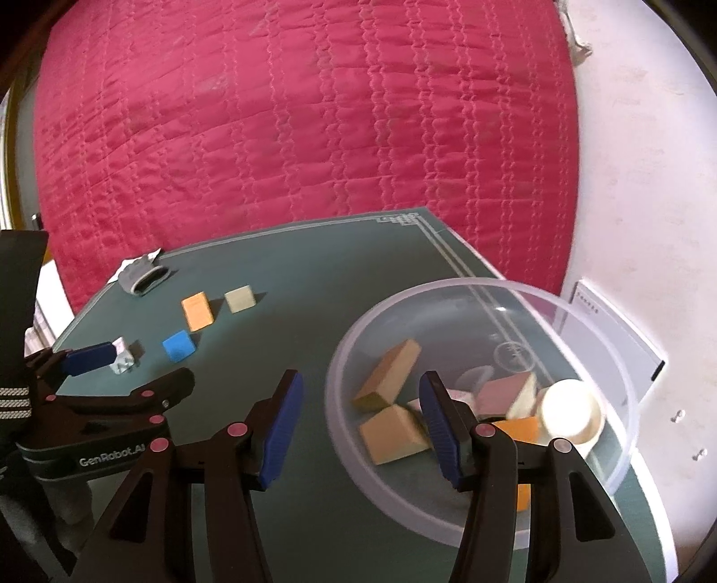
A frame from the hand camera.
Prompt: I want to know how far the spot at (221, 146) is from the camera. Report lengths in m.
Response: 0.465 m

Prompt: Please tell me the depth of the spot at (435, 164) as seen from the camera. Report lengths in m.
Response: 0.532 m

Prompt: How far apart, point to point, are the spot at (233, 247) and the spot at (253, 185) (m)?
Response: 0.148 m

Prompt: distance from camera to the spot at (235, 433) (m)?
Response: 0.072 m

